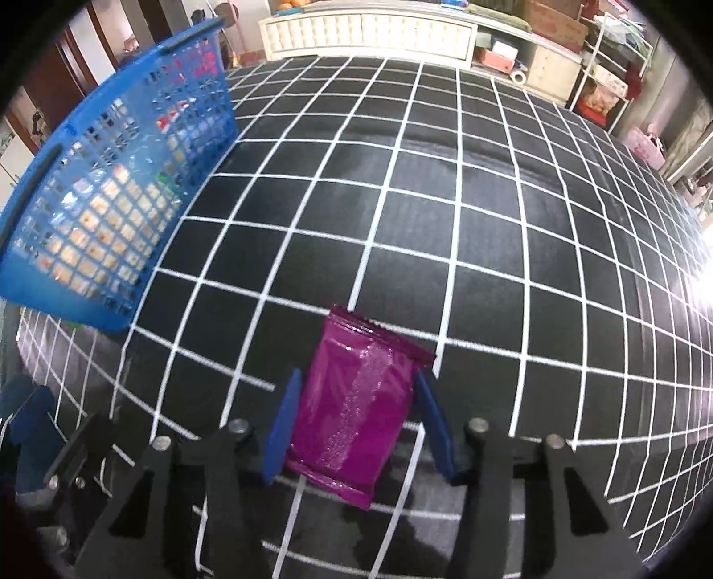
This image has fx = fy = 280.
Verify: pixel column 357, row 69 has smaller depth from the camera than pixel column 461, row 427. (yes/no)
No.
how far is it pixel column 357, row 69 to pixel column 147, row 394
Approximately 41.0 cm.
How far into the scene is pixel column 422, row 152, counting from the camera?
Approximately 18.8 cm.
In this picture, how far from the camera is pixel column 147, row 394?
Approximately 13.3 cm.
What is the Euclidean distance between pixel column 129, row 362 and pixel column 461, row 427?
Approximately 20.7 cm.
In this picture, how far from the camera is pixel column 370, row 311?
Approximately 14.6 cm.
Camera-to-pixel column 129, row 362 range?
Approximately 14.1 cm.
i need the depth for pixel column 395, row 321
Approximately 14.3 cm.
